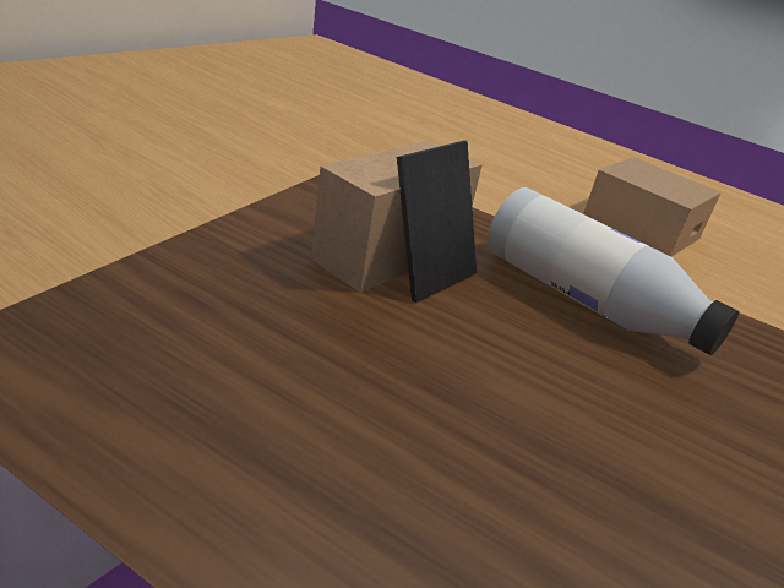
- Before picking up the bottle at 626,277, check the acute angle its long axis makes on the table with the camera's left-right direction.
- 45°
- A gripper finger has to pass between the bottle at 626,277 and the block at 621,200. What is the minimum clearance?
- 9.1cm
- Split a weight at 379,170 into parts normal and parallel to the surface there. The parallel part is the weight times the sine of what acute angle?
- 0°
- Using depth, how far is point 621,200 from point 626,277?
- 15.7cm
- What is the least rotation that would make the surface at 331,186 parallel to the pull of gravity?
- 0°
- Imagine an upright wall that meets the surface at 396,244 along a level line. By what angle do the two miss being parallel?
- 0°
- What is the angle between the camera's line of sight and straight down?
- 57°
